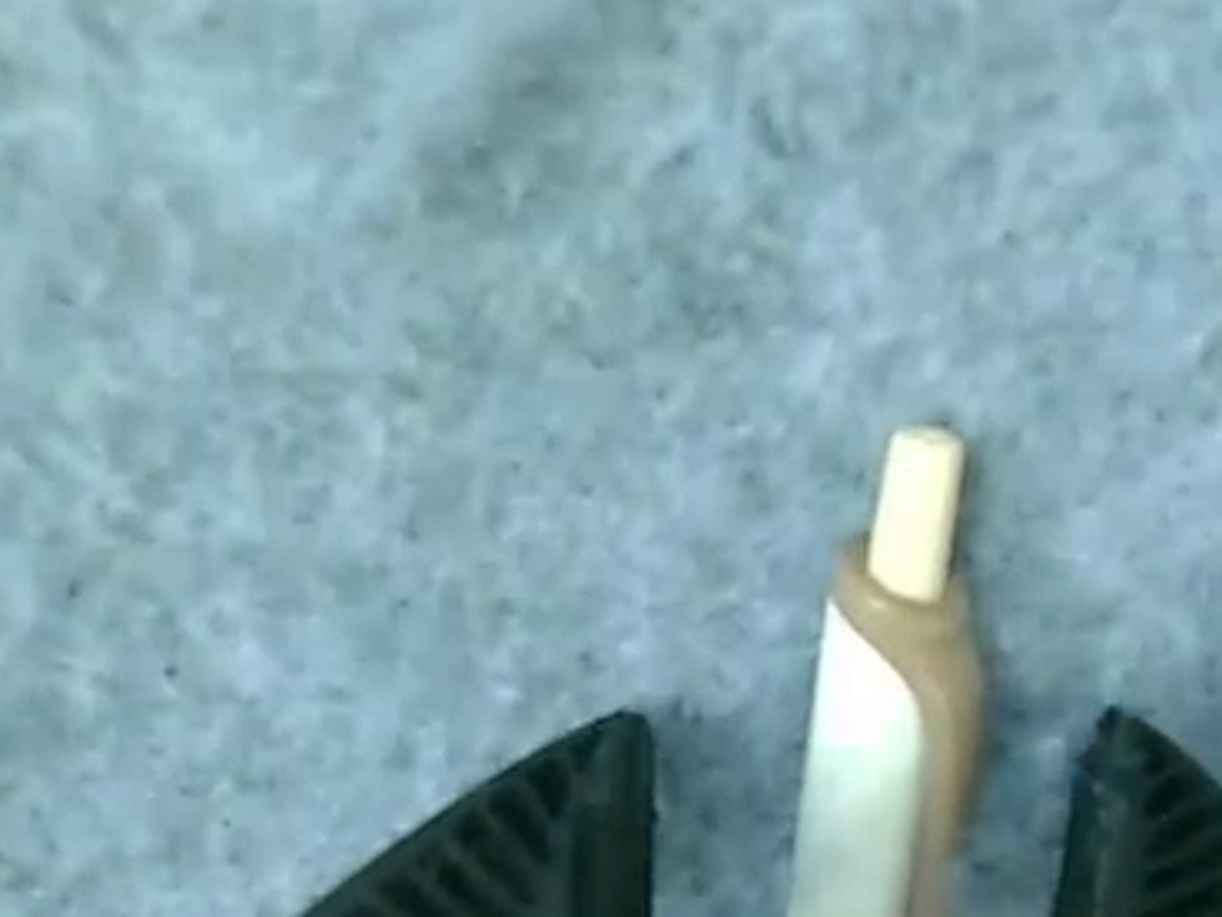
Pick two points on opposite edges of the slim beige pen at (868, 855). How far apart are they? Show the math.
True size ≈ 1.3 cm
Endpoints: (795, 845), (953, 867)
Size in the image = √((953 − 795)² + (867 − 845)²) = 160 px
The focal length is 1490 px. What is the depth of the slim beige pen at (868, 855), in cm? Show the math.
Distance = focal length × true size / size in the image = 1490 × 1.3 / 160 = 12.1 cm
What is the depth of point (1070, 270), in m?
0.10
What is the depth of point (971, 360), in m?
0.11
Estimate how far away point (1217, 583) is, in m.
0.11
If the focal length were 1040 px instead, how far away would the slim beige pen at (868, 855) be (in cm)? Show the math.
Distance = focal length × true size / size in the image = 1040 × 1.3 / 160 = 8.4 cm
